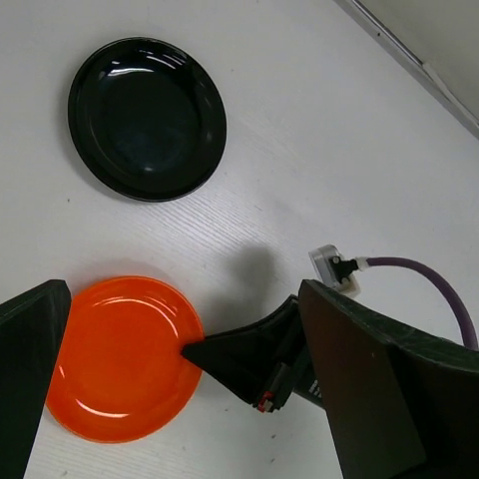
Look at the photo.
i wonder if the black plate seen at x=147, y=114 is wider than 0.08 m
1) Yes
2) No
1

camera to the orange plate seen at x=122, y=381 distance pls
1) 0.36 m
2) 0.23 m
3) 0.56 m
1

